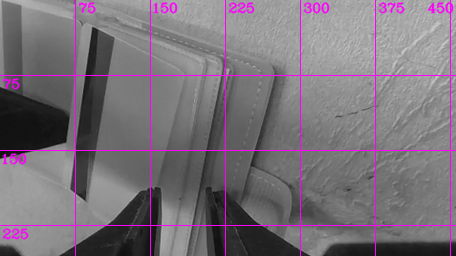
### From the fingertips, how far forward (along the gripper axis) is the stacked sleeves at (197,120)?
Approx. 2.5 cm

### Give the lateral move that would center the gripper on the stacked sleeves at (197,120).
0.5 cm right

